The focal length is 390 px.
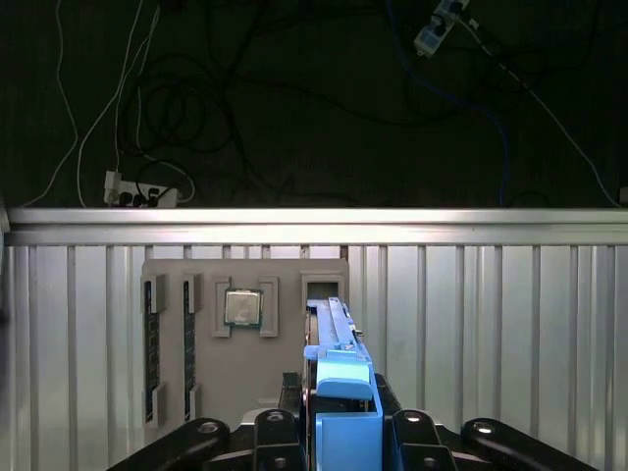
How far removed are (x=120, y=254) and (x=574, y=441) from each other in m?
0.513

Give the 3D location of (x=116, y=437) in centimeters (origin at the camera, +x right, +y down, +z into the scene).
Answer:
(-20.5, 20.4, 39.8)

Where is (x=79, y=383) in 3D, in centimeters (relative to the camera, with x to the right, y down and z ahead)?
(-24.2, 14.7, 39.7)

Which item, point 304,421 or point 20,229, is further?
point 20,229

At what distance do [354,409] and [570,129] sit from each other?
1451mm

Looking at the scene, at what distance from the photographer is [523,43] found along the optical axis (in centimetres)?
123.6

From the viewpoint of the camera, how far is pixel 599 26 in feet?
4.070

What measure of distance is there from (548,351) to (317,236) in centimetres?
27.1

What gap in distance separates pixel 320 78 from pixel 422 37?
1.136ft

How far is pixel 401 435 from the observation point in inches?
4.11

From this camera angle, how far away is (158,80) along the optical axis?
1.227 metres

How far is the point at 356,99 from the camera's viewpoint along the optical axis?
123.3 centimetres

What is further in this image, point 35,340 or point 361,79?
point 361,79

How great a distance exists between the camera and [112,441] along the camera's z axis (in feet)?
1.306

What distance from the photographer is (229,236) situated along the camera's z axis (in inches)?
15.59

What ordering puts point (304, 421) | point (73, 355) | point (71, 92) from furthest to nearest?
point (71, 92) → point (73, 355) → point (304, 421)

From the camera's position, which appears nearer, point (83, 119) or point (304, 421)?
point (304, 421)

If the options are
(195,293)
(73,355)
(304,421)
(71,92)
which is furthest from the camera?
(71,92)

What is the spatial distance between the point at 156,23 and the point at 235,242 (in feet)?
3.803

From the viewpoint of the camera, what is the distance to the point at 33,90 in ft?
4.026

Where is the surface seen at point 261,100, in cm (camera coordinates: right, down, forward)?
(-16.7, -44.5, 122.9)

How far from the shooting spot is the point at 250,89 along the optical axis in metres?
1.228

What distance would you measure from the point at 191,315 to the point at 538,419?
37.5 cm
